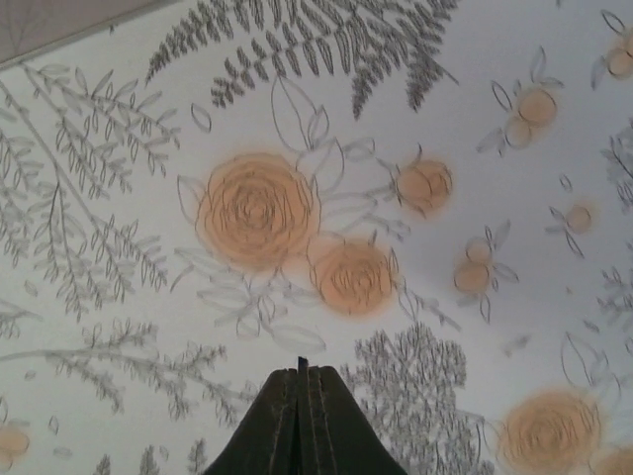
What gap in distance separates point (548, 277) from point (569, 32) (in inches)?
3.26

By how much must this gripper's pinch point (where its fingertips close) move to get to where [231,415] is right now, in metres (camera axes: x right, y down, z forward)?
(-0.030, 0.033, 0.065)

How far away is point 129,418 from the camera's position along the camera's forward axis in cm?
15.7

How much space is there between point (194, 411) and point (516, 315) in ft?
0.415

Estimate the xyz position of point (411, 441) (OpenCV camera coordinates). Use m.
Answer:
(0.038, 0.081, 0.169)

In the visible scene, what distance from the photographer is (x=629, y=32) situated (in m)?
0.141

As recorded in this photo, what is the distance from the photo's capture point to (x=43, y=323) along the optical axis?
0.146 meters

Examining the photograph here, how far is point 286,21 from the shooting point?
13.2 cm

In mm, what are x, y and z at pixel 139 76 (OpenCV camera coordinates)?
(-56, -51, 132)

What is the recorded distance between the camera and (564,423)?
0.565ft

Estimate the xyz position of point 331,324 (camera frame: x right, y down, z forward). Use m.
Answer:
(0.005, 0.032, 0.155)

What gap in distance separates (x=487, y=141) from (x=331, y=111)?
5.3cm

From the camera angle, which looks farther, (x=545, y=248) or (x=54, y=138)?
(x=545, y=248)

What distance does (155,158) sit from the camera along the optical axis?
0.451ft

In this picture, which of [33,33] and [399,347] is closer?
[33,33]

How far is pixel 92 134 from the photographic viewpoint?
13.4cm

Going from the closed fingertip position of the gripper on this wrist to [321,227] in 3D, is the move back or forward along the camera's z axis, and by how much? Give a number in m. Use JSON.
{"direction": "forward", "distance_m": 0.052}

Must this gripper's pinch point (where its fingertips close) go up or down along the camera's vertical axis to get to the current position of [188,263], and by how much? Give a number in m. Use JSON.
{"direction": "up", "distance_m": 0.026}

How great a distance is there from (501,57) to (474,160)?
3.3cm

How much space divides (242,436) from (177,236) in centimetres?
9.4

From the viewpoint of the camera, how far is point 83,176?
0.449 ft

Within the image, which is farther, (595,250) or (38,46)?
(595,250)

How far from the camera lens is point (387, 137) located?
0.142 metres

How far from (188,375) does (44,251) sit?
2.63 inches

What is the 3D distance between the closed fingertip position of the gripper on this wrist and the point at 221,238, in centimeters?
6.8
